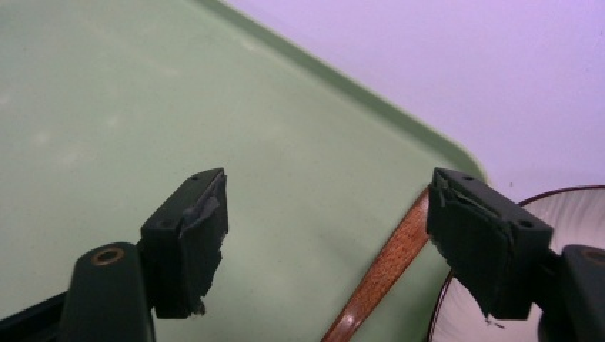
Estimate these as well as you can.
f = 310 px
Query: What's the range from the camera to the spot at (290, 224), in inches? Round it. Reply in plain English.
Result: The z-distance from the camera to the spot at (290, 224) is 6 in.
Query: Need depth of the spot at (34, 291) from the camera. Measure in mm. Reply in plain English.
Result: Relative to the camera, the spot at (34, 291) sits at a depth of 150 mm.
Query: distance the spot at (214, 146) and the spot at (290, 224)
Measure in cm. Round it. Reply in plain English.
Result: Measured in 3D, the distance from the spot at (214, 146) to the spot at (290, 224) is 6 cm.
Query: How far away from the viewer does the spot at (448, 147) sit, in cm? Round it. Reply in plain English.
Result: Measured from the camera, the spot at (448, 147) is 17 cm away.
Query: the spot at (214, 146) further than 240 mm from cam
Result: nope
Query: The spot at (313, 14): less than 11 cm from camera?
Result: nope
